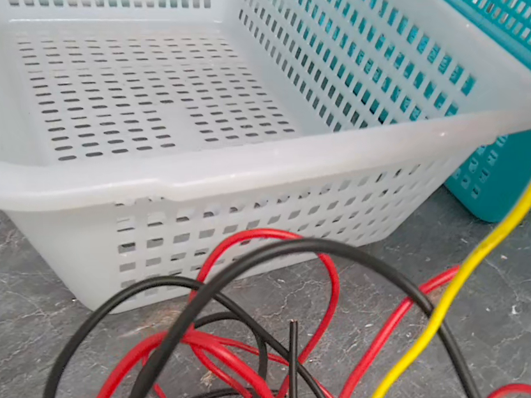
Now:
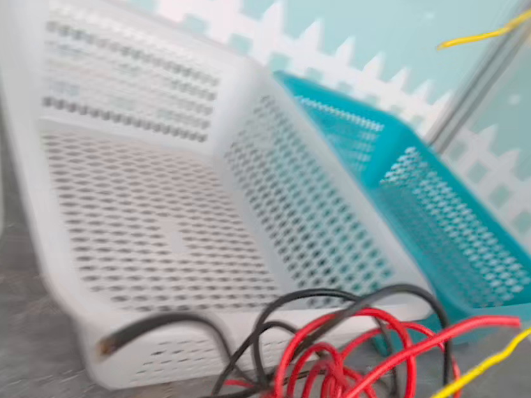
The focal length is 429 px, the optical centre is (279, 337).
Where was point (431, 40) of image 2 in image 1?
out of view
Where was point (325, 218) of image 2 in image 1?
[371, 41]
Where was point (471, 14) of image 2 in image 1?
out of view
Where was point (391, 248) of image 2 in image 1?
[472, 44]
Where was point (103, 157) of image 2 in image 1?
[90, 52]
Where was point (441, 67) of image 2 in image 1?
out of view
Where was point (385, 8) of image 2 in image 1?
out of view
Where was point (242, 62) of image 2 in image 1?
out of view
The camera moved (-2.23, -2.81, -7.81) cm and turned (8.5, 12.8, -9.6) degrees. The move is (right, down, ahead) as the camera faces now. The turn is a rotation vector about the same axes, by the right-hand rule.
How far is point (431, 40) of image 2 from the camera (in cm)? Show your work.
In image 1: out of view, so can't triangulate
Depth ≈ 64.6 cm
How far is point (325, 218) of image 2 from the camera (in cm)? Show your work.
In image 1: (371, 41)
Lens distortion: small, but non-square pixels can throw off triangulation
Depth ≈ 38.6 cm
